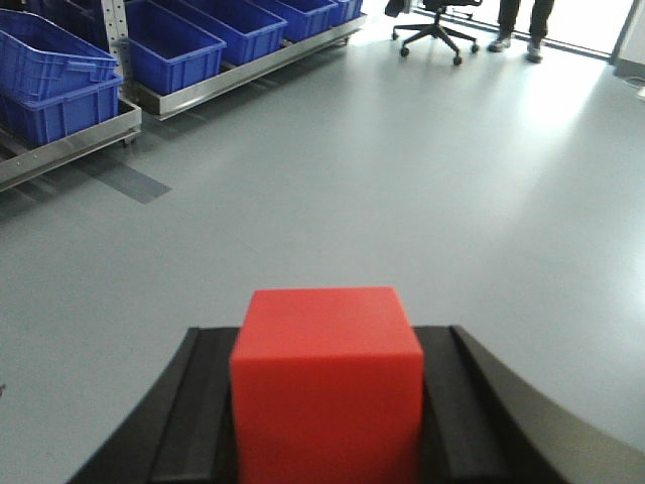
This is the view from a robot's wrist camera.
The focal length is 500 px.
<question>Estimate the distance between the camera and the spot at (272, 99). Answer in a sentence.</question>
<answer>I'd say 2.67 m.</answer>
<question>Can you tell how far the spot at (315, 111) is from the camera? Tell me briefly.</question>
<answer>Roughly 2.58 m.</answer>
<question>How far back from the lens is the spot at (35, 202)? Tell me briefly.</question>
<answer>1.77 m from the camera.</answer>
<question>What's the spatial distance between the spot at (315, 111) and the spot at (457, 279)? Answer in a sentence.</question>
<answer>The distance is about 1.32 m.</answer>
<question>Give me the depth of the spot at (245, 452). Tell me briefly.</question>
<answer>0.07 m.</answer>
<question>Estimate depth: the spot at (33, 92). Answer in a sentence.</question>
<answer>The depth is 1.53 m.</answer>
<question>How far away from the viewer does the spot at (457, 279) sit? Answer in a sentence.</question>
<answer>That's 1.61 m.</answer>
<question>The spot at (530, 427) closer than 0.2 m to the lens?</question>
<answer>Yes</answer>
